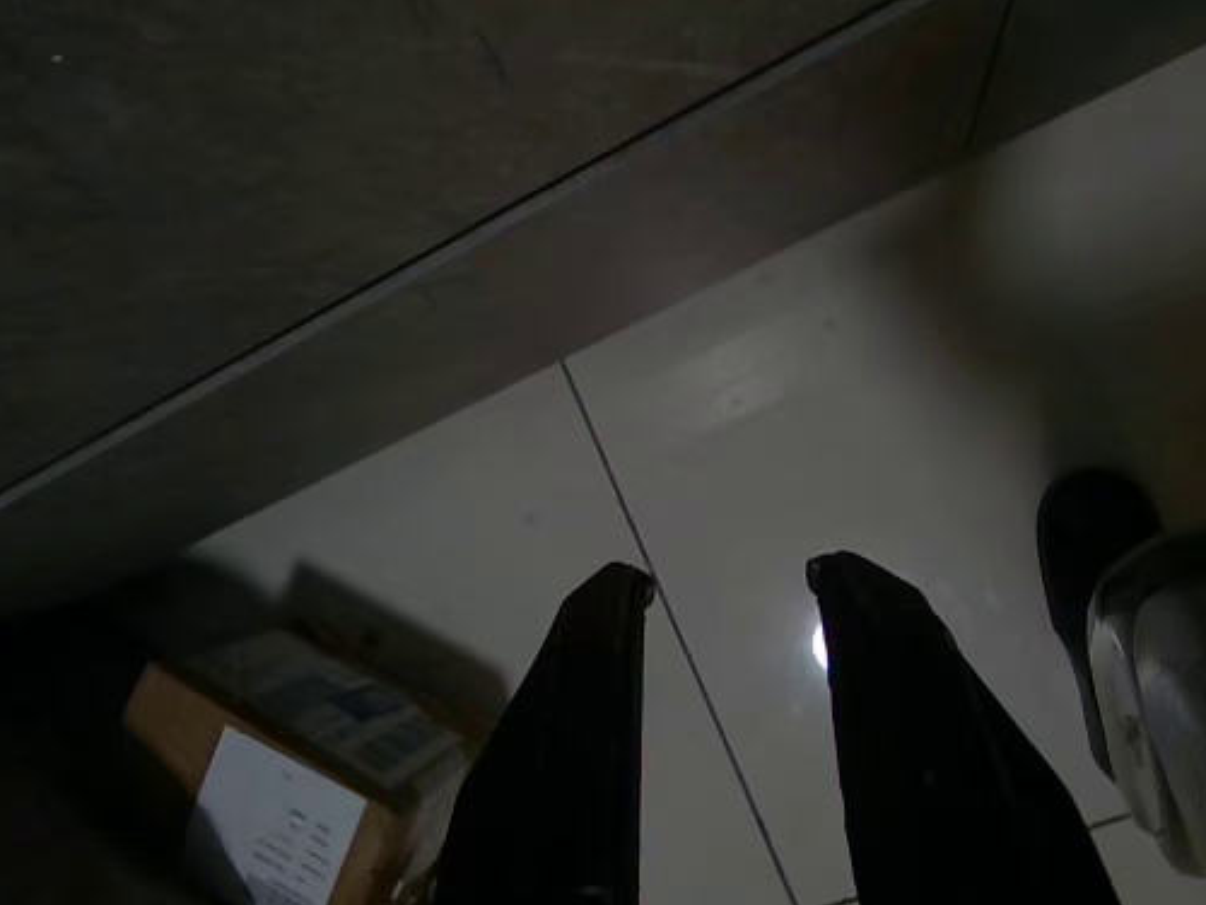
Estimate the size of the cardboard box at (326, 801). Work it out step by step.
Real span ≈ 22.3 cm
Endpoints: (189, 657), (417, 897)
Apparent span = √((417 − 189)² + (897 − 657)²) = 331 px
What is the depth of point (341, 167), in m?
0.261
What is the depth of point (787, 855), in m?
0.694
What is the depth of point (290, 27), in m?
0.199
